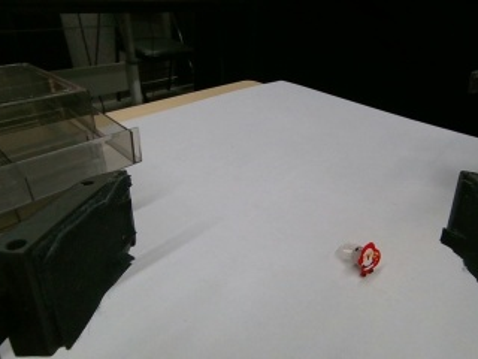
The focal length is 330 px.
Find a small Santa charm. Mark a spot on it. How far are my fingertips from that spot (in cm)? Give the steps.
Where the fingertips would meet: pixel (296, 201), depth ~ 11.4 cm
Small Santa charm: pixel (366, 255), depth ~ 25.9 cm
Forward = object depth - fingertip depth = 25.9 - 11.4 = 14.5 cm
Right of the fingertips ~ 6.8 cm
Down from the fingertips ~ 5.3 cm
Distance = sqrt(forward**2 + right**2 + down**2) = sqrt(14.5**2 + 6.8**2 + 5.3**2) = 16.9 cm
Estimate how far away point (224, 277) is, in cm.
25.2
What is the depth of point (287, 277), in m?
0.257
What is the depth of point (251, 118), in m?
0.532
